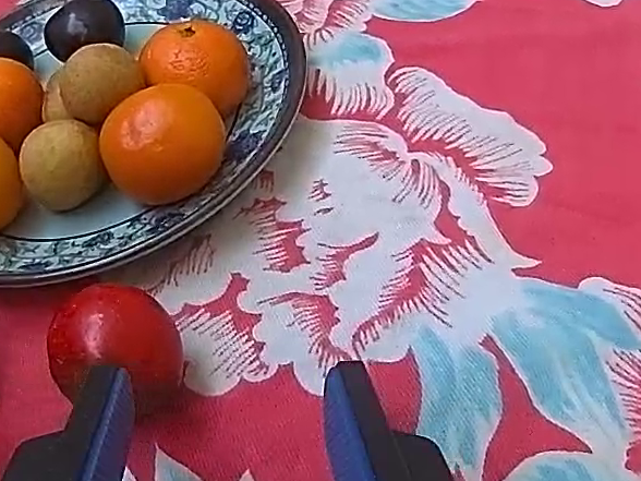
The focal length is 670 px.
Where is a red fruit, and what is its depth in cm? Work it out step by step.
Position in the image: (111, 324)
Opposite edges: (48, 331), (182, 361)
Size in the image = sqrt((182 - 48)^2 + (361 - 331)^2) = 137 px
True size: about 3.0 cm
Distance from the camera = focal length * true size / size in the image = 670 * 3.0 / 137 = 14.7 cm
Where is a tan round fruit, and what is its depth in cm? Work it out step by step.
Position in the image: (57, 161)
Opposite edges: (51, 122), (70, 208)
Size in the image = sqrt((70 - 51)^2 + (208 - 122)^2) = 88 px
True size: about 2.5 cm
Distance from the camera = focal length * true size / size in the image = 670 * 2.5 / 88 = 19.0 cm
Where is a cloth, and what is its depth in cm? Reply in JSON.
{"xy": [626, 181], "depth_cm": 16.7}
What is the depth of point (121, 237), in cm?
18.3
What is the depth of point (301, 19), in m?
0.240
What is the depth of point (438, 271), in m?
0.162
